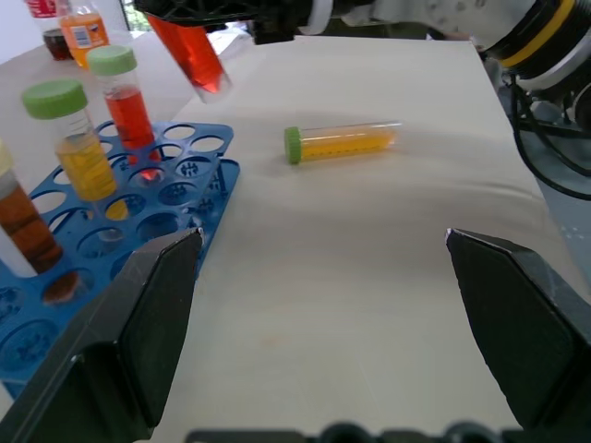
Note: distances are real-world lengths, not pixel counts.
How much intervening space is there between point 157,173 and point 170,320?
23.7 centimetres

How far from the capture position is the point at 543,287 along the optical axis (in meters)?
0.07

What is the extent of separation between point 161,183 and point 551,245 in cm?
30.2

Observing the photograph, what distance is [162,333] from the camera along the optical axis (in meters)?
0.07

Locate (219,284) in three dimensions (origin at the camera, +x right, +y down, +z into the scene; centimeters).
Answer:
(-5.3, 4.3, 26.0)

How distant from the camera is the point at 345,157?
0.37 meters

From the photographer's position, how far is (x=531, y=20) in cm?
23.1

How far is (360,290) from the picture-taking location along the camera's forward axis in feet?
0.82

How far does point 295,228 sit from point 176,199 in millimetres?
95

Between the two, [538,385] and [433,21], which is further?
[433,21]

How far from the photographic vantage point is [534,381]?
0.218 feet

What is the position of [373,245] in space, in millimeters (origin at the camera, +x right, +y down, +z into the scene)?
(61, 16, 280)

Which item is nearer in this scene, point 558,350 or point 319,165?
point 558,350

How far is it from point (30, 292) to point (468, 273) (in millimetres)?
227

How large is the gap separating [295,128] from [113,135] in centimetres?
18.3

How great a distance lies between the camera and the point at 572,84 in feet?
0.82

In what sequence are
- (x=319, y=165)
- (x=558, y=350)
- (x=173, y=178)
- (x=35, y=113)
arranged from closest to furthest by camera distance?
1. (x=558, y=350)
2. (x=35, y=113)
3. (x=173, y=178)
4. (x=319, y=165)

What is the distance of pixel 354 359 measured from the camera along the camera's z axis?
213 mm

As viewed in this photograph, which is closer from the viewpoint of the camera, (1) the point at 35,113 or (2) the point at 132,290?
(2) the point at 132,290

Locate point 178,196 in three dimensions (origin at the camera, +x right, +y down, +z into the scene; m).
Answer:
(-0.086, -0.021, 0.271)

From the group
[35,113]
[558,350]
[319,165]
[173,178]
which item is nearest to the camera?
[558,350]

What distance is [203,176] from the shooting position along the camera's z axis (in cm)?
28.4
